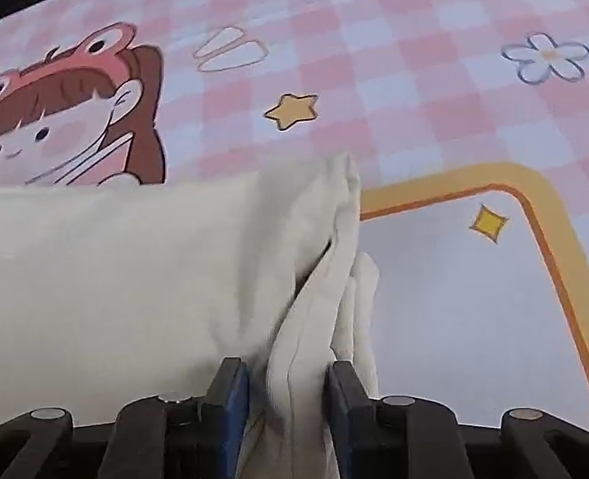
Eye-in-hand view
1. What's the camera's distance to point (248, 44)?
12.6 inches
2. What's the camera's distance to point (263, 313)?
6.0 inches
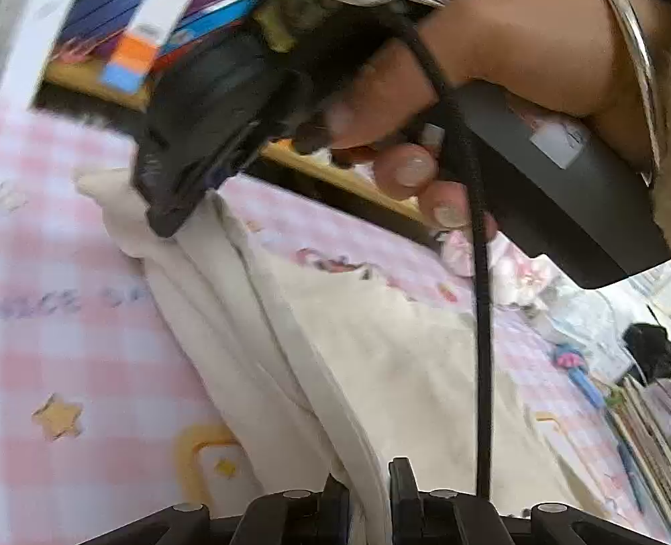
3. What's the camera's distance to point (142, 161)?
8.3 inches
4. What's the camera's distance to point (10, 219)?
11.7 inches
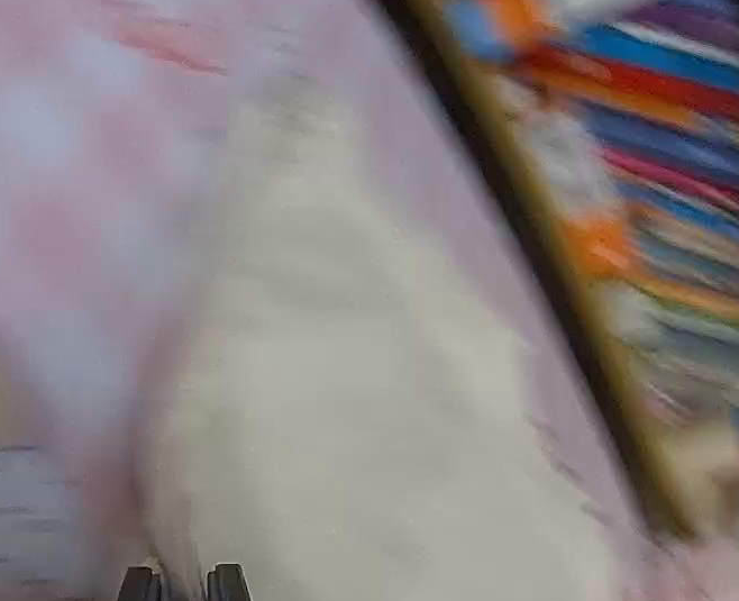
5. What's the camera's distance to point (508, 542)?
16.6 inches
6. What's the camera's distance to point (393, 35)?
22.1 inches
